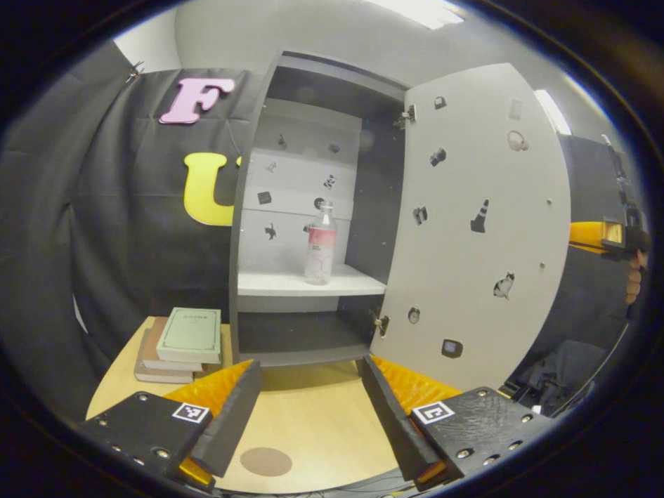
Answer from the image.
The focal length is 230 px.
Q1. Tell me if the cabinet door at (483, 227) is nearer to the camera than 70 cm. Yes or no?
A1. Yes.

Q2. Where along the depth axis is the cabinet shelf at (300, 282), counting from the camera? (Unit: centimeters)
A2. 50.0 cm.

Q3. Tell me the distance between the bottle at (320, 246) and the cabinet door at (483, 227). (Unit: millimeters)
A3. 336 mm.

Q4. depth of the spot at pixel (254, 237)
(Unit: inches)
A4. 26.1 in.

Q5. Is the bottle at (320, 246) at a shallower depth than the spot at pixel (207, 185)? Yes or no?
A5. Yes.

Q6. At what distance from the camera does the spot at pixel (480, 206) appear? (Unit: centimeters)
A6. 31.6 cm.

